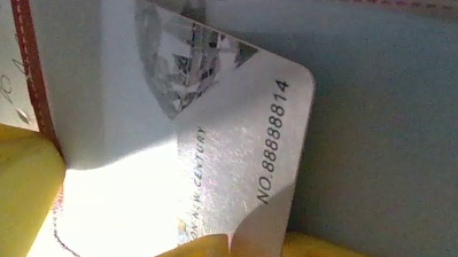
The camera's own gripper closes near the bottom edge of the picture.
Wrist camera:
Input: Hand frame: the whitish credit card's up/down offset from the tool axis?
Output: Up 0.032 m.
Input: From the fingertips, how far forward (along the gripper axis) is the whitish credit card?
Output: 0.005 m.
Input: Which way, and how far, should the hand shift sideways to be centered on the whitish credit card?
Output: Left 0.009 m.
